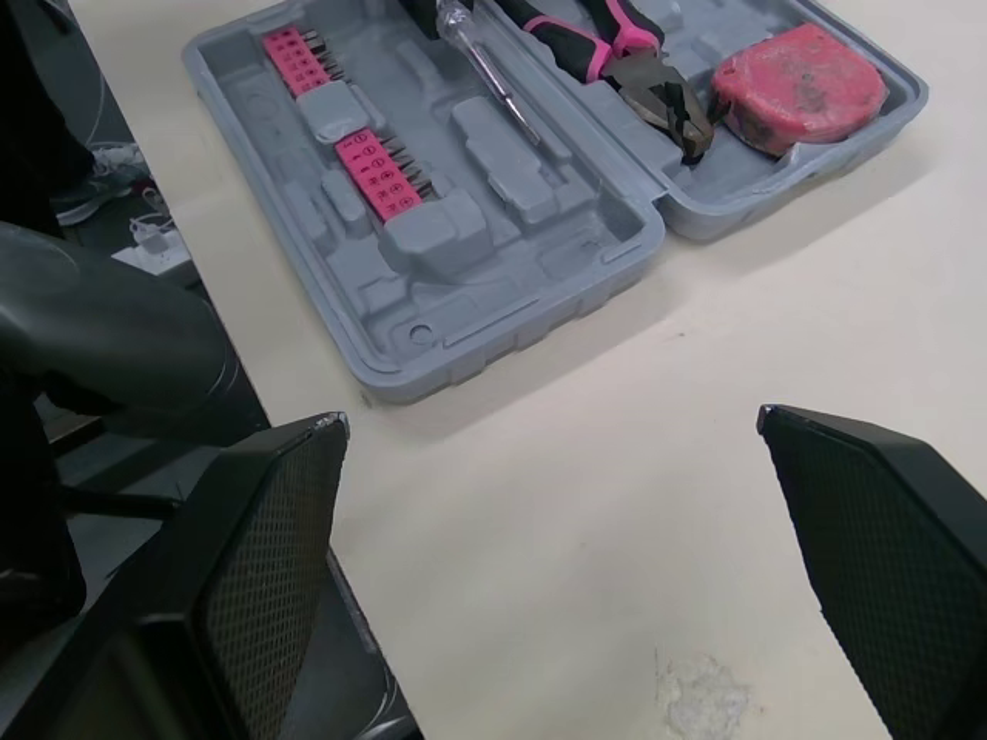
(1) Does the red tape measure fit in 0.026 m of space side to side? Answer yes or no.
Solution: No.
(2) Estimate how far from the lens the red tape measure is. I need it in m. No need to be exact. Digits only.
Solution: 0.23
